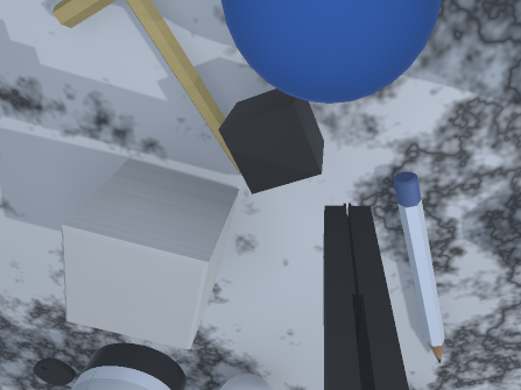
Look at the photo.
**Is the gap between the fingertips and the hex key @ (155, 25) smaller than 20 cm?**
Yes

**Is the gap between the fingertips and the cube @ (146, 253) smaller than 4 cm?**
No

**Is the gap between the fingertips and the block @ (273, 140) smaller than 8 cm?**
Yes

**Is the gap between the fingertips and the pencil @ (420, 257) smaller than 10 cm?**
Yes

**Is the gap between the fingertips and the surface at (479, 342) smaller than 20 cm?**
Yes

